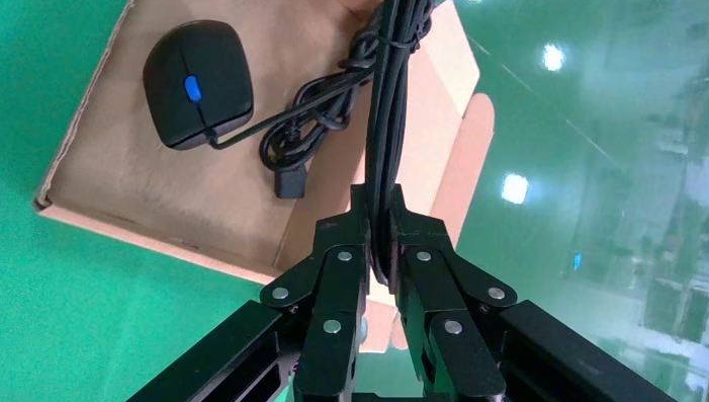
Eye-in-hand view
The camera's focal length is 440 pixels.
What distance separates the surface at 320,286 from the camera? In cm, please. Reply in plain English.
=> It's 10.5 centimetres away.
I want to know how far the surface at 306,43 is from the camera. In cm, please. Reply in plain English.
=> The camera is 34.1 centimetres from the surface at 306,43.
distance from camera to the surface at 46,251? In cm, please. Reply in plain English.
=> Maybe 25.3 centimetres.
